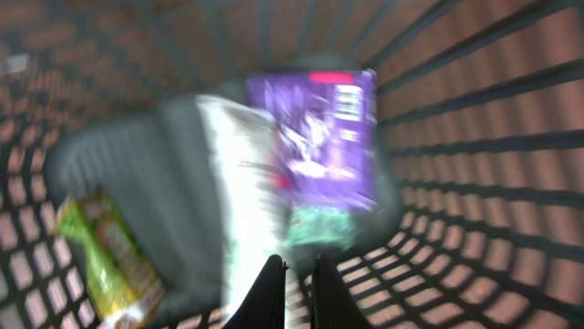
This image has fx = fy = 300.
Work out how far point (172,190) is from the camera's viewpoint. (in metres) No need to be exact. ~0.32 m
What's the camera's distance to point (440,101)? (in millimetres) ~239 mm
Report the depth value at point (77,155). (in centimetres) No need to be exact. ~31 cm
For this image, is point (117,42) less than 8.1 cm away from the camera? no
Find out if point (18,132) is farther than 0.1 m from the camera yes
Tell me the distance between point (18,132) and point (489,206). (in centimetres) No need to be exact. ~39 cm
